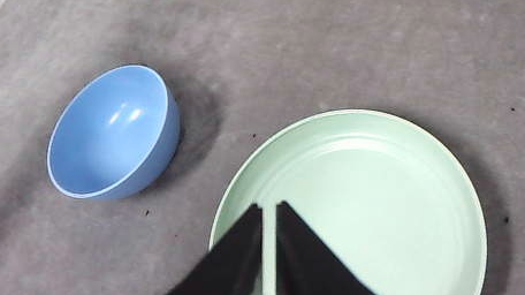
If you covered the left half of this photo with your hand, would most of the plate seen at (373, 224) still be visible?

Yes.

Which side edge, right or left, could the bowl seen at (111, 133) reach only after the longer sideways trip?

Right.

